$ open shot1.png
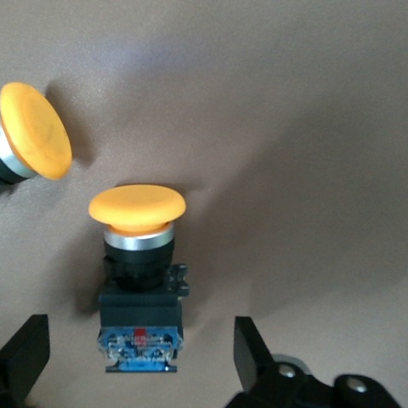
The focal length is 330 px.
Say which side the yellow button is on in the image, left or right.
left
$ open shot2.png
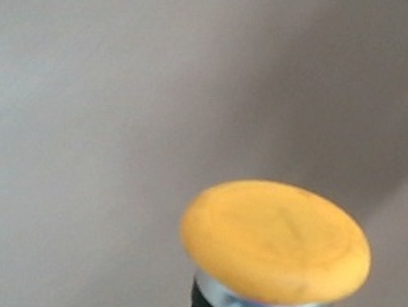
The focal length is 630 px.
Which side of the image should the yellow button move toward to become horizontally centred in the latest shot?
left
